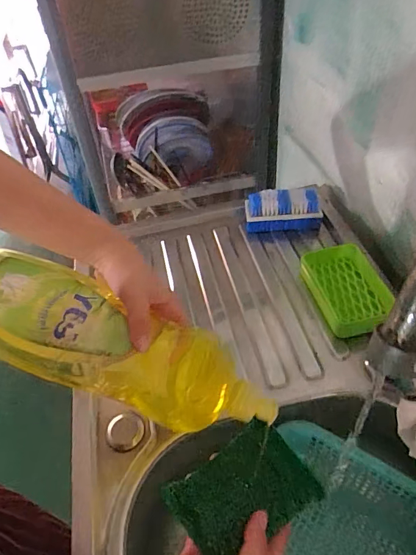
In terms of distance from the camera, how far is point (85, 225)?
34.5cm

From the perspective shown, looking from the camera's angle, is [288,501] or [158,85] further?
[158,85]

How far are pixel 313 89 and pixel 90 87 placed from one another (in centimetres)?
37.5

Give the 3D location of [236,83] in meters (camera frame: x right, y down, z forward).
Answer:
(0.064, -0.442, 0.930)

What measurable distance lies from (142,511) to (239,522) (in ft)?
0.655

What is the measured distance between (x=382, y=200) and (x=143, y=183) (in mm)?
510

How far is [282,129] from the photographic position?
0.824 meters

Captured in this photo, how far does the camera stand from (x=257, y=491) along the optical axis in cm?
31.1

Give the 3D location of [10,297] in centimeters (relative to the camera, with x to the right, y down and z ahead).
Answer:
(-15.6, 1.6, 32.4)

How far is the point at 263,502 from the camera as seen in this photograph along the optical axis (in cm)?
30.9

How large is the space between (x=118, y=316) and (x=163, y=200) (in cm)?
60.0

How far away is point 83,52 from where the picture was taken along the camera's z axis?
2.499 feet

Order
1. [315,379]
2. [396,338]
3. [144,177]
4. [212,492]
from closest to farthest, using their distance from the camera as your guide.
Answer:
1. [396,338]
2. [212,492]
3. [315,379]
4. [144,177]

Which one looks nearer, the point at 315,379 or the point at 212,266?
the point at 315,379

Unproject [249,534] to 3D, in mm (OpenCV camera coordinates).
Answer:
(29, 181, 288)

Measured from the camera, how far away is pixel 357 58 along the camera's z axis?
0.530 m

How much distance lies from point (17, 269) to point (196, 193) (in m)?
0.612

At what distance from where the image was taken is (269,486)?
315 millimetres

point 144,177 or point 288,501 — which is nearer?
point 288,501

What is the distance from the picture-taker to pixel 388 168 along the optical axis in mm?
510

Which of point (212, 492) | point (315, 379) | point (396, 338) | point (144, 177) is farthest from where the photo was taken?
point (144, 177)

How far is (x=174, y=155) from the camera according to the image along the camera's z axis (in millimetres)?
908

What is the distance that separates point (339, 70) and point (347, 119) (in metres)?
0.074
